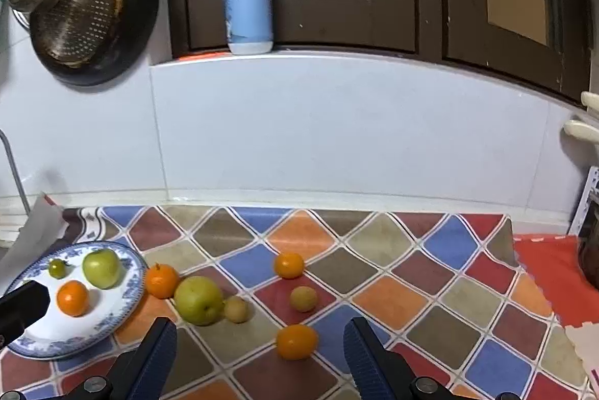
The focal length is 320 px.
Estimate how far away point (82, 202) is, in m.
0.49
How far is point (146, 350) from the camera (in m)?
0.09
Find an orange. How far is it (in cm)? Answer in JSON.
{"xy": [296, 343], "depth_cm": 26.3}
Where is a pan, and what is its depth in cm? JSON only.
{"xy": [95, 33], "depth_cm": 30.3}
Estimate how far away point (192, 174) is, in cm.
44.8
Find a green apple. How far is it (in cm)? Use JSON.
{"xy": [197, 299], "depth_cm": 29.3}
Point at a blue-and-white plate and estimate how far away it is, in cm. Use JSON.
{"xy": [58, 335], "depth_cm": 28.6}
